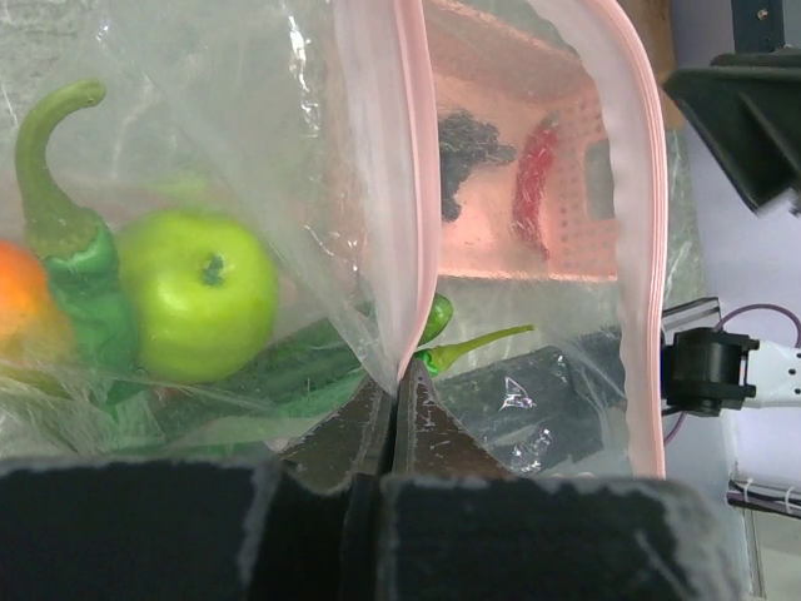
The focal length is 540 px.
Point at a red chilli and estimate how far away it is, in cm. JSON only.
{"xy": [536, 155], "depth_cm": 56.5}
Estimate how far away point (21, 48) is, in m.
0.307
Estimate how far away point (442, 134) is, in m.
0.483
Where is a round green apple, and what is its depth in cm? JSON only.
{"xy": [197, 276], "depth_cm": 22.3}
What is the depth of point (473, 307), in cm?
51.2
